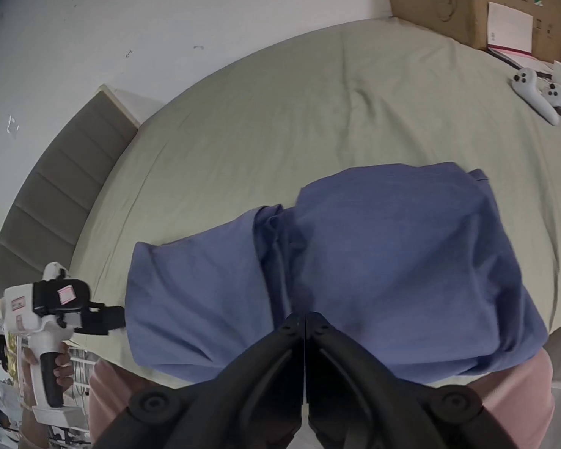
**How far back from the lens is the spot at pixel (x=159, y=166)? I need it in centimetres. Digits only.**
47.6

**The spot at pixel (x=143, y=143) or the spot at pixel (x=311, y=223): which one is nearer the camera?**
spot at pixel (x=311, y=223)

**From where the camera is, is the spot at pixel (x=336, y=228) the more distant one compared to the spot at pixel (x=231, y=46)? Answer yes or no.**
no

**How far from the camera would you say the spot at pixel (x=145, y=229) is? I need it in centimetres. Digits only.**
35.2

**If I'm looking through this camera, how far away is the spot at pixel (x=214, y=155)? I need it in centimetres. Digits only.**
36.9

